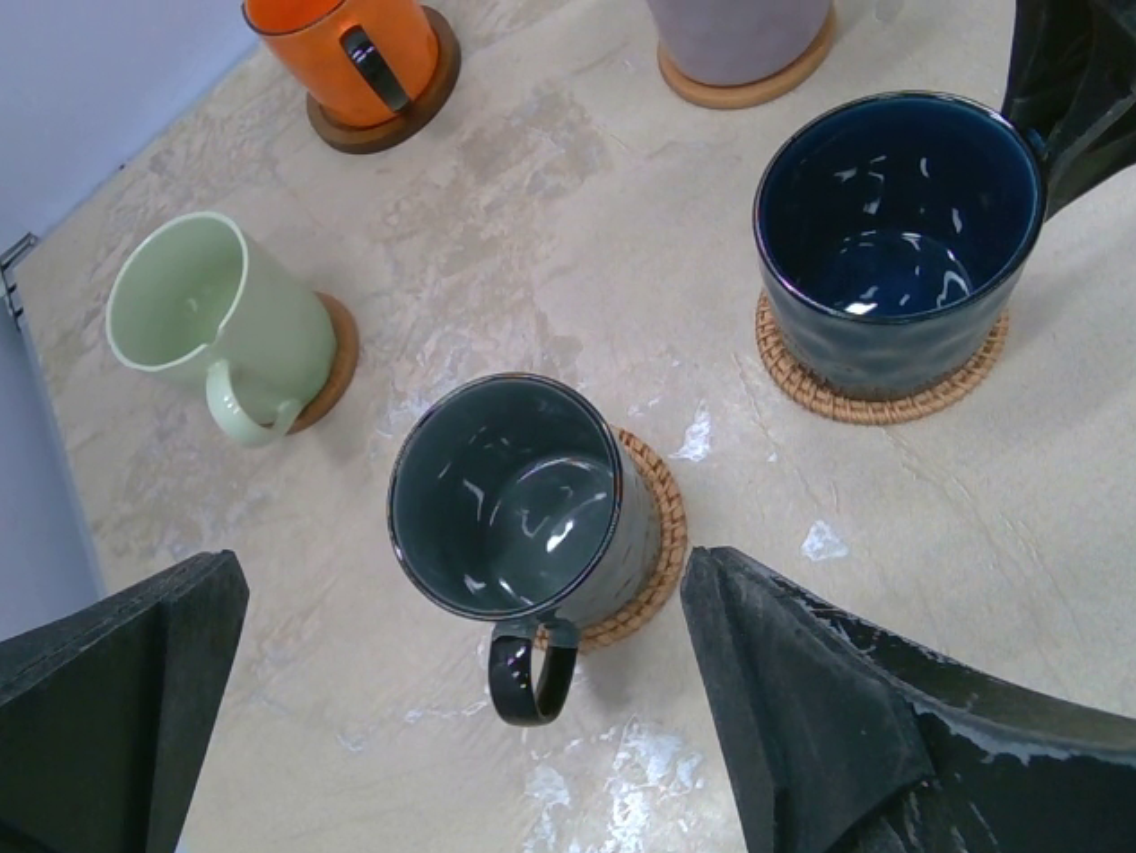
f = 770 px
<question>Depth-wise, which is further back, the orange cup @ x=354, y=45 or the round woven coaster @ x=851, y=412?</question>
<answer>The orange cup</answer>
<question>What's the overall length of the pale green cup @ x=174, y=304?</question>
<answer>About 11.5 centimeters</answer>
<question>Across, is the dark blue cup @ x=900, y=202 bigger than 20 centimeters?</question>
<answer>No</answer>
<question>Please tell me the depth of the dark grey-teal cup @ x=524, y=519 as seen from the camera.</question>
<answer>About 35.4 centimeters</answer>
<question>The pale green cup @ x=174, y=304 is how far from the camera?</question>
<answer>About 41.2 centimeters</answer>
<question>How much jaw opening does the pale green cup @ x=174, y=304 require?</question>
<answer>About 7.6 centimeters</answer>
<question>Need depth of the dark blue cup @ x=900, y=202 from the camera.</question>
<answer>About 29.9 centimeters</answer>
